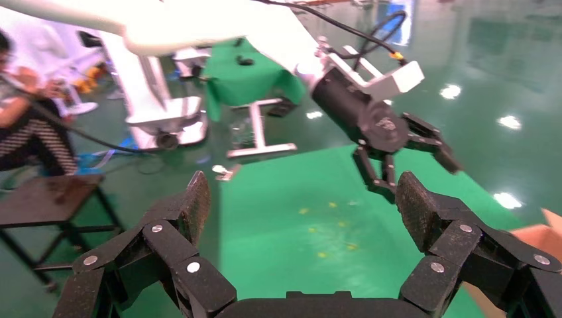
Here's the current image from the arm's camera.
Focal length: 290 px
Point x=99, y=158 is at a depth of 2.40 m.
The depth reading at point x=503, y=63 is 2.87 m.
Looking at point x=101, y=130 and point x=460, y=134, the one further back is point x=101, y=130.
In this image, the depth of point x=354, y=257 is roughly 0.55 m.
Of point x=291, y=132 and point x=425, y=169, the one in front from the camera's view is point x=425, y=169.
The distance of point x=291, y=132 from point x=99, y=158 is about 1.62 m.
